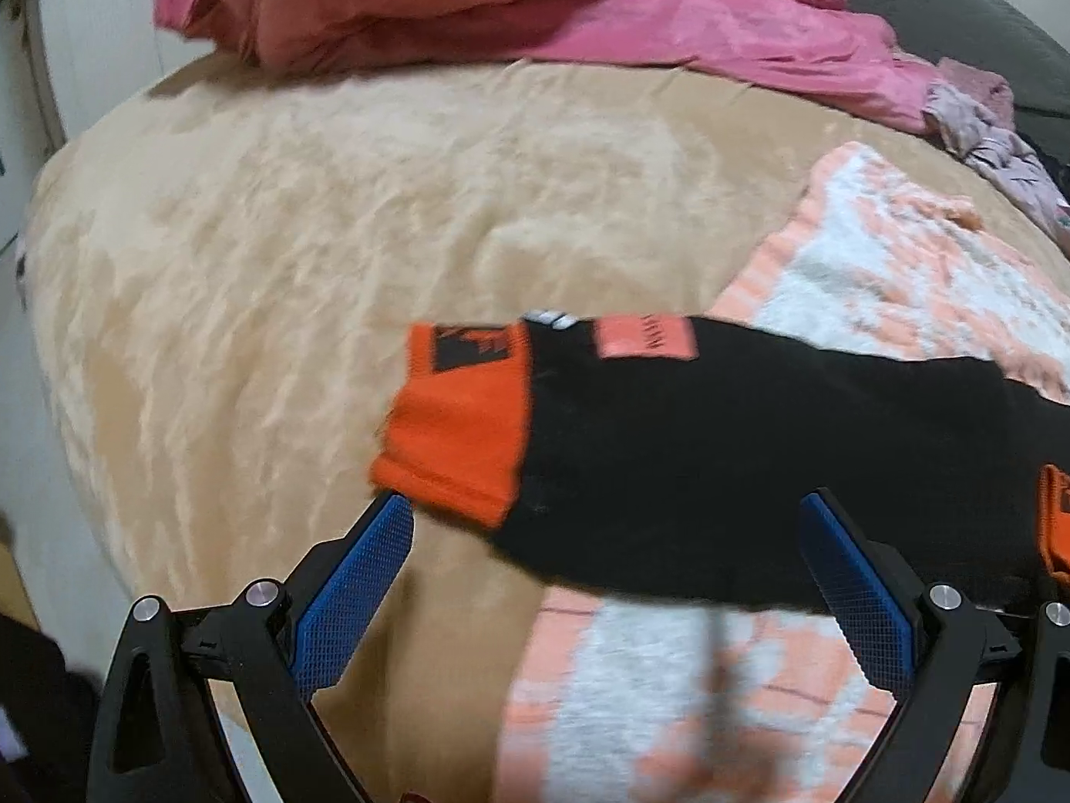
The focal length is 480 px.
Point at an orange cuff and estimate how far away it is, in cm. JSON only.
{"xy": [456, 438], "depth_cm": 15.1}
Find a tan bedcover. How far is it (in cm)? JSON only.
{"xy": [294, 261], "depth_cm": 21.1}
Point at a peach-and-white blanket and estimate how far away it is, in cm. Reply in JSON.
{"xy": [873, 261], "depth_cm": 30.5}
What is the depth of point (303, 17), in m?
0.308
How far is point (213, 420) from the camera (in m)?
0.148
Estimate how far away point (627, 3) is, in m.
0.508
